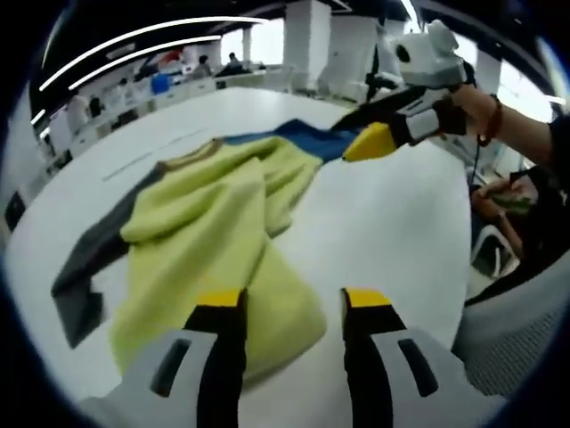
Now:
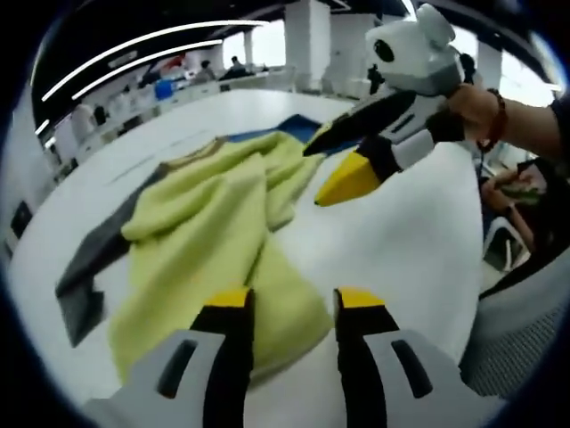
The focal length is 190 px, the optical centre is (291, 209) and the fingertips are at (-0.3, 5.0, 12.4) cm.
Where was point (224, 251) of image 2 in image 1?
[225, 256]
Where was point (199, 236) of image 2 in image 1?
[199, 243]
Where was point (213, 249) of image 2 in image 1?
[213, 255]
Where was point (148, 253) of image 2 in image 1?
[147, 257]
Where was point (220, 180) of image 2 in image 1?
[220, 186]
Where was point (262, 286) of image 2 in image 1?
[261, 288]
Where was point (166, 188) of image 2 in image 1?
[164, 190]
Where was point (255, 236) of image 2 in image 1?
[254, 242]
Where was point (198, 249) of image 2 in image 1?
[197, 255]
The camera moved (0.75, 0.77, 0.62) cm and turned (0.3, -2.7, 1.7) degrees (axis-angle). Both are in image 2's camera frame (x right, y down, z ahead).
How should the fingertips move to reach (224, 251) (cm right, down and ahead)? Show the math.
Match in image 1: (225, 256)
Lens distortion: small
With the camera's turn undone = (225, 256) rotated by (-0.3, 2.7, -1.7) degrees = (236, 258)
Disparity in x = 236 - 224 = 12 px
Pixels from centre = 236 - 291 = -55 px
Depth = (focal length * move right - pixels from centre * move ahead) / disparity = (190 * 0.75 - (-55) * 0.62) / 12 = (142.5 - (-34.1)) / 12 = 176.6 / 12 = 14.7 cm
Right of the camera ≈ -5.5 cm
Down from the camera ≈ 3.4 cm
Offset = (right, down, depth) - fingertips = (-5.5, 3.4, 14.7) - (-0.3, 5.0, 12.4) = (-5.2, -1.6, 2.3) cm
Between the fingers? no
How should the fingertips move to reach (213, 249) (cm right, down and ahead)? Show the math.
Match in image 1: (213, 255)
Lens distortion: small
With the camera's turn undone = (213, 255) rotated by (-0.3, 2.7, -1.7) degrees = (225, 257)
Disparity in x = 225 - 213 = 12 px
Pixels from centre = 225 - 291 = -66 px
Depth = (focal length * move right - pixels from centre * move ahead) / disparity = (190 * 0.75 - (-66) * 0.62) / 12 = (142.5 - (-40.92)) / 12 = 183.42 / 12 = 15.3 cm
Right of the camera ≈ -6.8 cm
Down from the camera ≈ 3.4 cm
Offset = (right, down, depth) - fingertips = (-6.8, 3.4, 15.3) - (-0.3, 5.0, 12.4) = (-6.5, -1.6, 2.9) cm
Between the fingers? no
